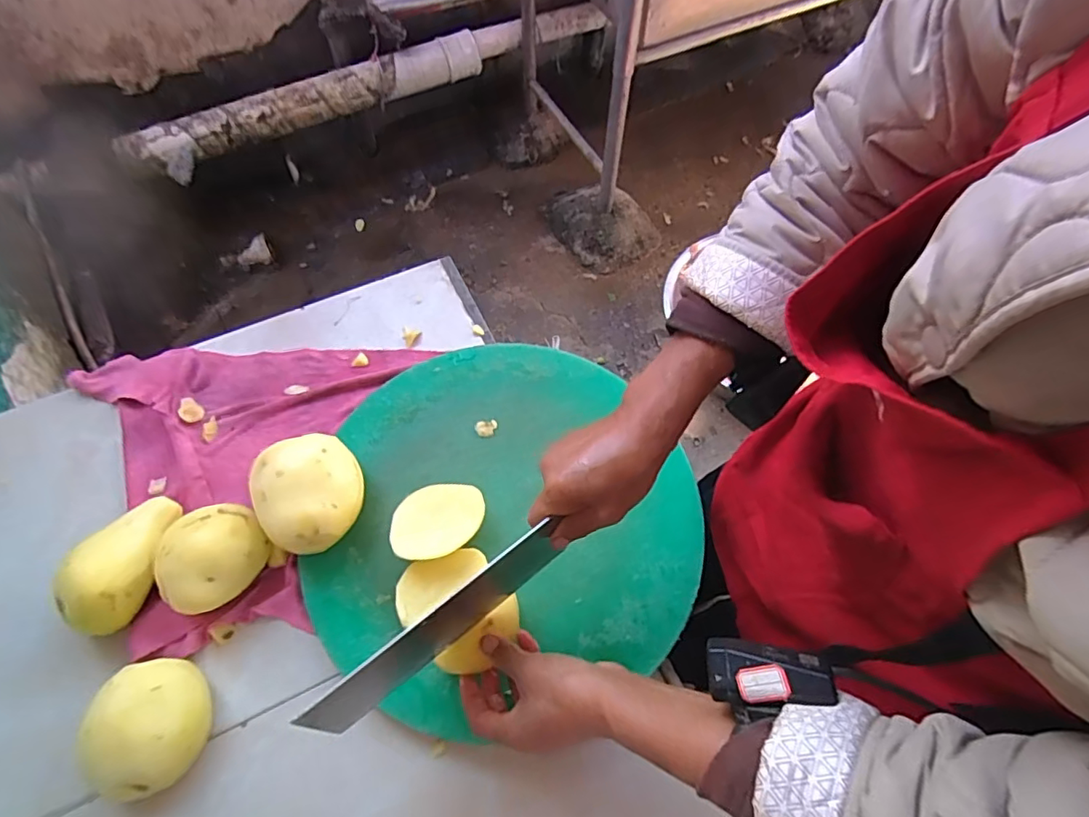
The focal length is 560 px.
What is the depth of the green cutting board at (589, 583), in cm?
59.1
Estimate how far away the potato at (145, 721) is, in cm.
49.0
